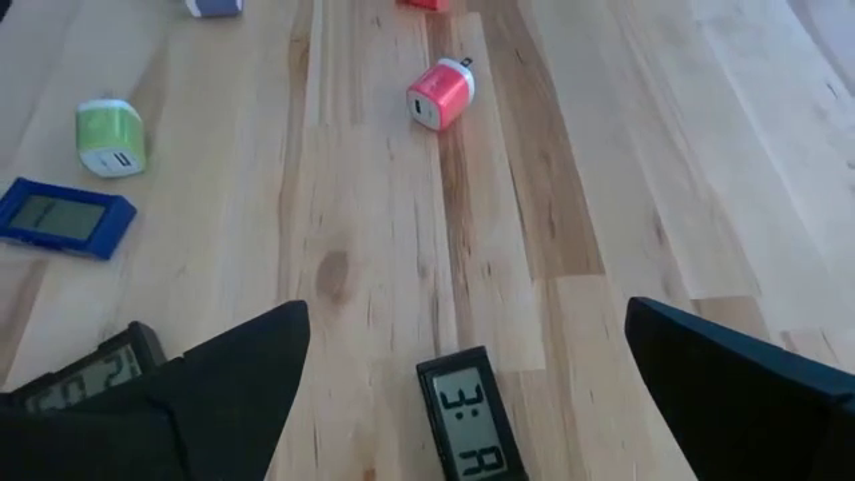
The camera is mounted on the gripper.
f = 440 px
### Reading the objects left to right like words in a sentence, does the blue display come after or before the pink block at (438, 92)?
a. before
b. after
a

### Starting at the pink block at (438, 92) and applying the offset to the blue display twice, on which side of the blue display do you land, right or left?
a. right
b. left
b

### Treated as a south-up map, would the blue display lie to the south of the pink block at (438, 92)?
a. no
b. yes
a

